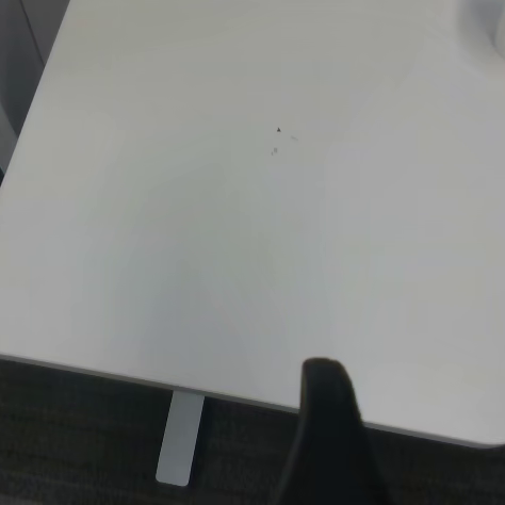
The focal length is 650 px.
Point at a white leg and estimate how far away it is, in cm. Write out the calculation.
Location: (174, 468)
Edge pixels: (164, 435), (195, 441)
Apparent size = √((195 − 164)² + (441 − 435)²) = 32 px
Actual size ≈ 6.8 cm
Depth = focal length × actual size ÷ apparent size = 650 × 6.8 ÷ 32 = 138.1 cm
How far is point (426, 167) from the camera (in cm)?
54.6
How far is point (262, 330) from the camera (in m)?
0.491
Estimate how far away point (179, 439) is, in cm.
138.4
